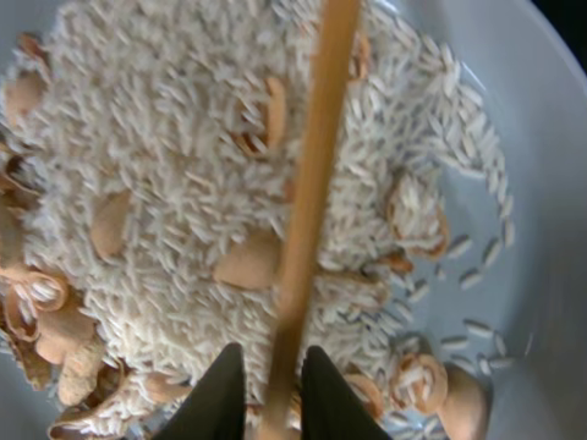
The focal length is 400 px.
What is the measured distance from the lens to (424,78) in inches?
3.74

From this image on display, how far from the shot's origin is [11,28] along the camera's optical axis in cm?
10.2

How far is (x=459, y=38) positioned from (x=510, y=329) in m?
0.071

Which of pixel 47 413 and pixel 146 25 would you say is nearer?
pixel 146 25

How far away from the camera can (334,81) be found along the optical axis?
0.094 meters

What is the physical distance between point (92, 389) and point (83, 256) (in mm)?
45

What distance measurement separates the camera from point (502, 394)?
0.107 meters

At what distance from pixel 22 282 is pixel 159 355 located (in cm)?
4.6

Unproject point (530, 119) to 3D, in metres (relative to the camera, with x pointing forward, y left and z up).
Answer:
(0.088, -0.051, 0.022)

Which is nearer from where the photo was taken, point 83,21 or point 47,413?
point 83,21

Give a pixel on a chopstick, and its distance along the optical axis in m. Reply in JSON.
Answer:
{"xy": [310, 194], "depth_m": 0.097}

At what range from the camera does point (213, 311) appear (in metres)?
0.103

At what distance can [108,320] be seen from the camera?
10.6 cm

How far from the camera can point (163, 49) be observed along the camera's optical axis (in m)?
0.101

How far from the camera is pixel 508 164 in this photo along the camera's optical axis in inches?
3.74

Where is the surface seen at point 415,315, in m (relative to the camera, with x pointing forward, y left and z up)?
(0.108, -0.032, -0.026)

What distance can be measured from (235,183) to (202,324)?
3.9cm
